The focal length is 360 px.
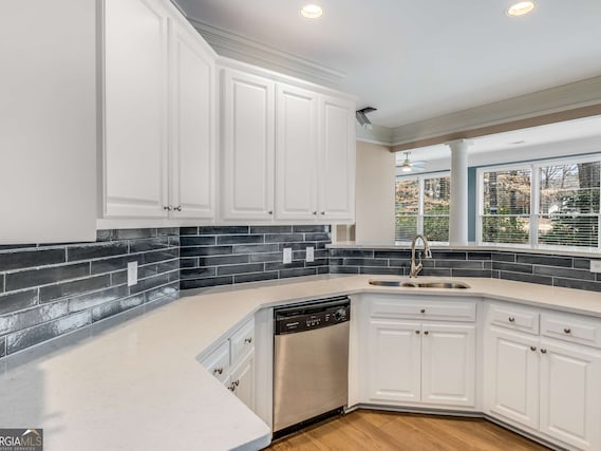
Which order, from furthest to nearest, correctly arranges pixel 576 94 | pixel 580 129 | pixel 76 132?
pixel 580 129
pixel 576 94
pixel 76 132

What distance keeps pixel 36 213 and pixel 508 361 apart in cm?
256

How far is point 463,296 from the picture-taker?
2.38 meters

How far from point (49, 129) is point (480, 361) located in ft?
8.64

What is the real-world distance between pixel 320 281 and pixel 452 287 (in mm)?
1018

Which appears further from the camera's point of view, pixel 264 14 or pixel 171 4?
pixel 264 14

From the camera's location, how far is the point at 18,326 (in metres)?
1.21

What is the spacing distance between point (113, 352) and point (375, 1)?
2329mm

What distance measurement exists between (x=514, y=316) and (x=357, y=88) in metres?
2.62

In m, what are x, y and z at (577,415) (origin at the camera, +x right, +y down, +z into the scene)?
(1.54, 1.06, 1.93)

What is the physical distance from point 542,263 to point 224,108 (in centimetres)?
249

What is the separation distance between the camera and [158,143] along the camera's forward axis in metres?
1.55

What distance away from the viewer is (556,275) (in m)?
2.50

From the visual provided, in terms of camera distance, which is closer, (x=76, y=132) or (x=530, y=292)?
(x=76, y=132)

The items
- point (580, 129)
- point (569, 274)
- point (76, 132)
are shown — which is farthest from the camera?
point (580, 129)

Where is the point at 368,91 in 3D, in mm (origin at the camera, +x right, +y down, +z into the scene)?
(729, -1438, 3805)

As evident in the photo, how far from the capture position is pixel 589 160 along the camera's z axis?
5.75 metres

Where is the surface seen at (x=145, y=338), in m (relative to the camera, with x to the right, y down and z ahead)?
(-0.61, 0.44, 1.43)

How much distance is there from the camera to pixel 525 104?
12.4 feet

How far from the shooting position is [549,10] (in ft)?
7.36

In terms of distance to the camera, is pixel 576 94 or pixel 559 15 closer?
pixel 559 15

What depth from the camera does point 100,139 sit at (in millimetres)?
1188

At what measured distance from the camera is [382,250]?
3.02 m
